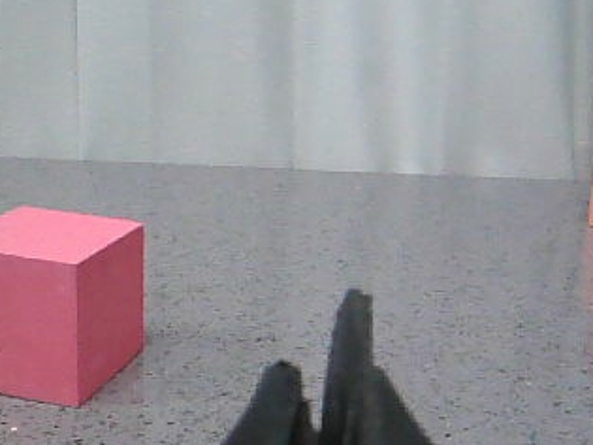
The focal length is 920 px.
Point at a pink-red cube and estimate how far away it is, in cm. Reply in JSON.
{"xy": [42, 285], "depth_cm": 35.7}
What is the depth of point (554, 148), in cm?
79.3
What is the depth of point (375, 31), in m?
0.77
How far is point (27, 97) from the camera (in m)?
0.78
